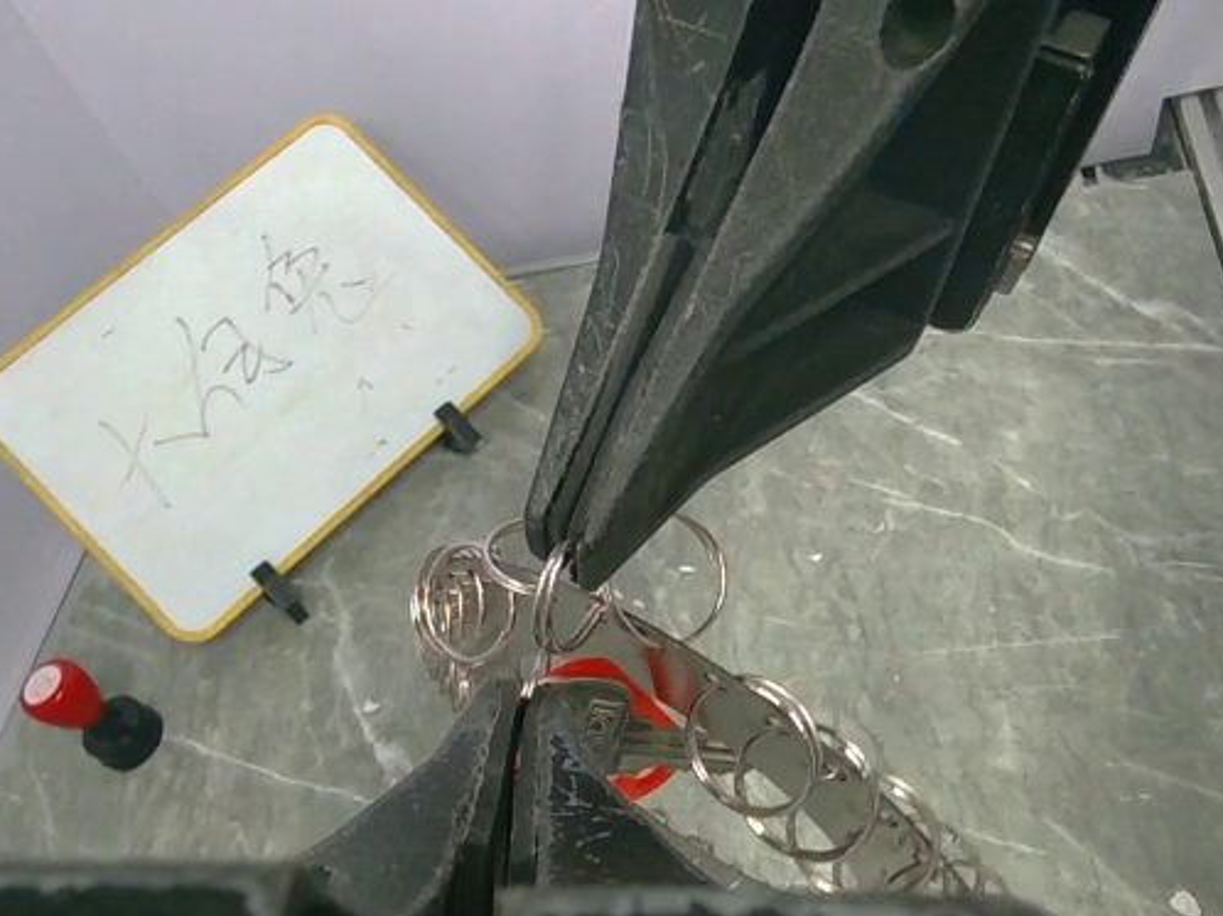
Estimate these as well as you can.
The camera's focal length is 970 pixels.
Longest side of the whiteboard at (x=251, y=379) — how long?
30cm.
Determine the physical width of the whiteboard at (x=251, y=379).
It's about 21cm across.
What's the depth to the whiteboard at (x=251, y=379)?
Roughly 59cm from the viewpoint.
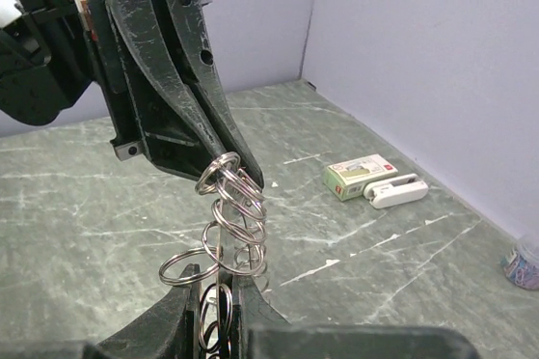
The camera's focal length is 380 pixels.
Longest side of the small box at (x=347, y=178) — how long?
12cm.
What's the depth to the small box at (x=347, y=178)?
Roughly 61cm from the viewpoint.
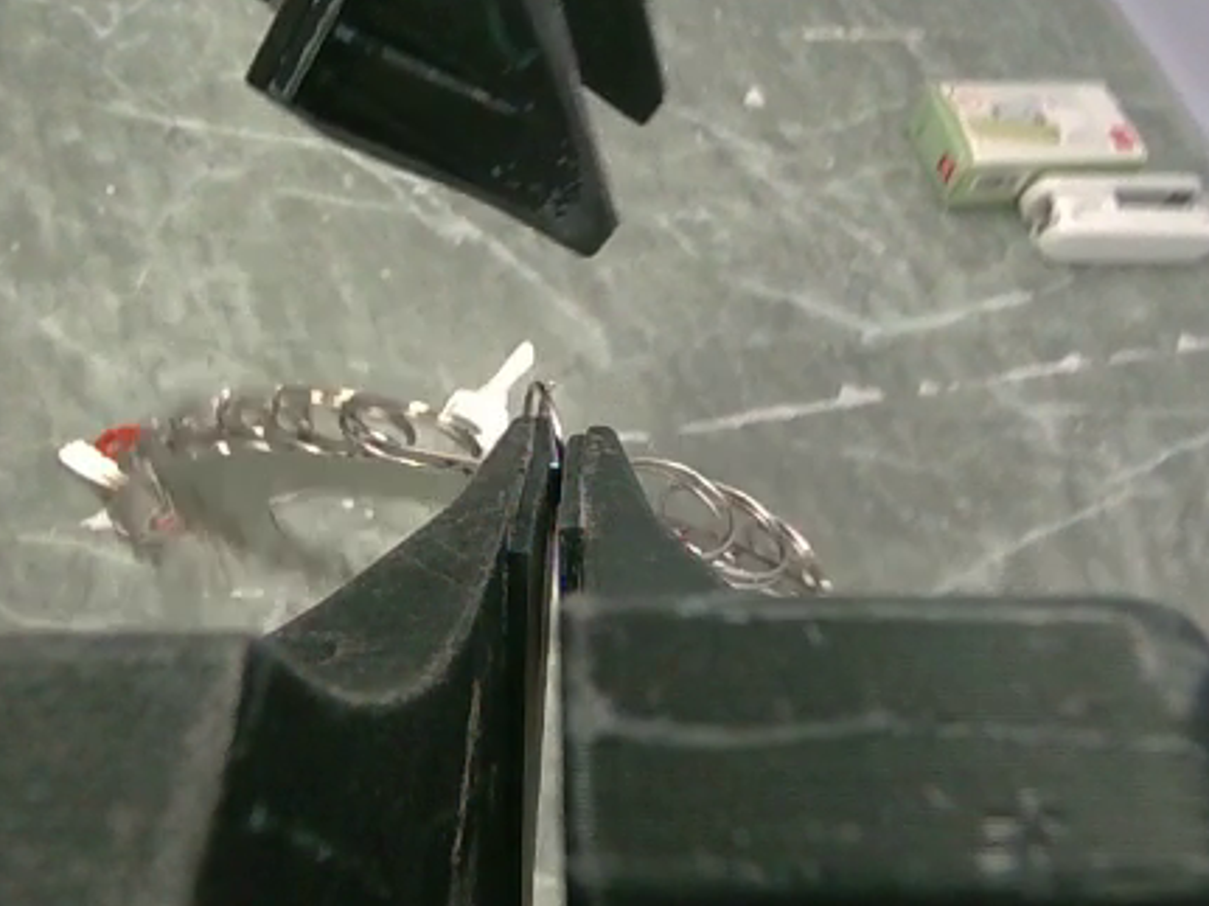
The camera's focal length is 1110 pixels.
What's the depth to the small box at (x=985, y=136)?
Roughly 55cm from the viewpoint.
